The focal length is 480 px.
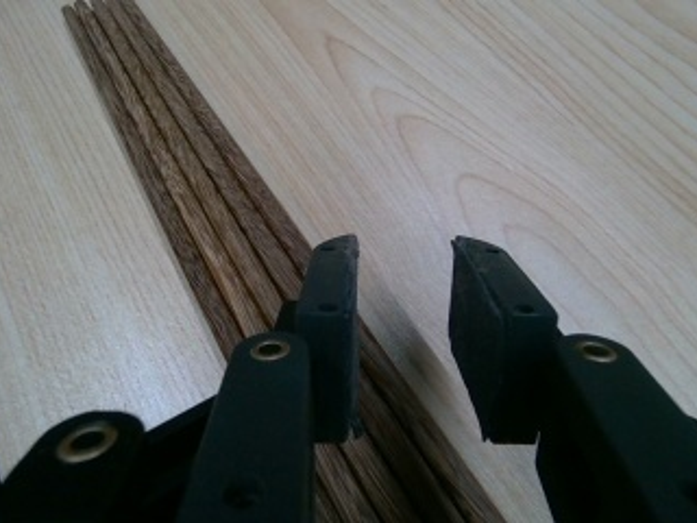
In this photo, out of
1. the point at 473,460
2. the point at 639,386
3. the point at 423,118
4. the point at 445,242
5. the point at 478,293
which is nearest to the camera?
the point at 639,386

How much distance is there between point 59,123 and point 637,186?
185mm

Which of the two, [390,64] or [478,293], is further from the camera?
[390,64]

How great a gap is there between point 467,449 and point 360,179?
0.081 metres

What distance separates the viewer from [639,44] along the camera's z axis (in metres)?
0.168

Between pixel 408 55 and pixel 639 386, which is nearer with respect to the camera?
pixel 639 386

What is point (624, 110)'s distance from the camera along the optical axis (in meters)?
0.154

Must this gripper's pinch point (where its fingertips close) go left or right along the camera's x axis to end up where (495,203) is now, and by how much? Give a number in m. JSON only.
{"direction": "right", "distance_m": 0.030}

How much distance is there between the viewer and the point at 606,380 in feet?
0.202

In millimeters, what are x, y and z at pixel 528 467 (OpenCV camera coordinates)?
(41, 47, 105)

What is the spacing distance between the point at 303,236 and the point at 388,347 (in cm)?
4.0

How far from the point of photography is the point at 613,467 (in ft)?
0.165

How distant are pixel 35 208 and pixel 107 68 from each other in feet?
0.192

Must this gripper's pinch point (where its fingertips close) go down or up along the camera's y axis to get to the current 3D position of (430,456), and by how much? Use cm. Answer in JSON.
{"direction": "down", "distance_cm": 3.8}

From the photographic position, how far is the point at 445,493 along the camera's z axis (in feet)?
0.339

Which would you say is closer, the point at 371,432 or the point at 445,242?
the point at 371,432

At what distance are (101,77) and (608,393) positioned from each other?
0.180 meters

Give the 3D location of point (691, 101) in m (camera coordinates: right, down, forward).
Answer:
(0.117, -0.054, 0.155)

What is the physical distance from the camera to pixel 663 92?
15.7 centimetres

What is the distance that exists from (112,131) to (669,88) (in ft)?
0.619

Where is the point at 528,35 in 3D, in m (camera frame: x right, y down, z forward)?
(0.067, -0.084, 0.172)

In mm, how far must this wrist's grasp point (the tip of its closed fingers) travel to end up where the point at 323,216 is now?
39

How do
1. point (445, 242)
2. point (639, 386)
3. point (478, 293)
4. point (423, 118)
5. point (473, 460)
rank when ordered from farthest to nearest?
point (423, 118)
point (445, 242)
point (473, 460)
point (478, 293)
point (639, 386)

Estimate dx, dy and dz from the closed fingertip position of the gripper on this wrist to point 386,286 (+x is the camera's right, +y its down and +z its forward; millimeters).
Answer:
(-3, 0, 15)

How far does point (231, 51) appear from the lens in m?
0.173

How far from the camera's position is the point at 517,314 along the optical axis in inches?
2.77

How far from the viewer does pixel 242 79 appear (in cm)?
16.6
